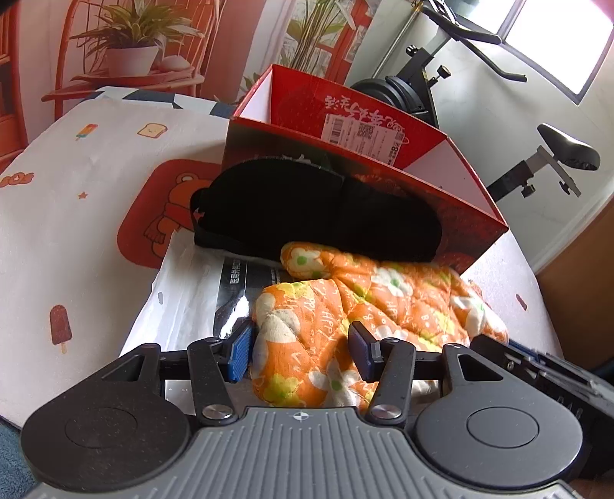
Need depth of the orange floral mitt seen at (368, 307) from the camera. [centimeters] ~18.1cm
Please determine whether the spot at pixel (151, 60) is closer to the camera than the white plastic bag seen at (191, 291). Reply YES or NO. NO
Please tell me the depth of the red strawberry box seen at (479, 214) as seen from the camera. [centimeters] ~25.2cm
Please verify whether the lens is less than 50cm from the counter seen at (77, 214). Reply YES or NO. YES
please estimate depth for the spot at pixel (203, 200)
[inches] ~8.1in
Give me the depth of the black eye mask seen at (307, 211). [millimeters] ~219mm
